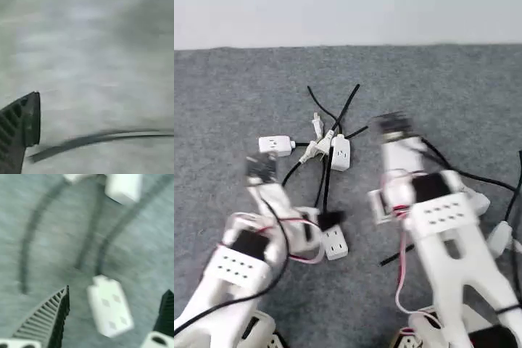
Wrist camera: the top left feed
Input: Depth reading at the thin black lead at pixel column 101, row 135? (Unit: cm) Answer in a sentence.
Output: From the lens, the thin black lead at pixel column 101, row 135 is about 20.6 cm away.
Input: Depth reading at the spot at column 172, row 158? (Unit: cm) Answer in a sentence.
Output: From the lens, the spot at column 172, row 158 is about 21.0 cm away.
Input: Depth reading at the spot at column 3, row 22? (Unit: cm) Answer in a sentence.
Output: From the lens, the spot at column 3, row 22 is about 18.9 cm away.
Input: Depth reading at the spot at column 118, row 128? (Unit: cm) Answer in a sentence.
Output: From the lens, the spot at column 118, row 128 is about 20.5 cm away.
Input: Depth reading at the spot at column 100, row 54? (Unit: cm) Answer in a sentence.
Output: From the lens, the spot at column 100, row 54 is about 19.4 cm away.
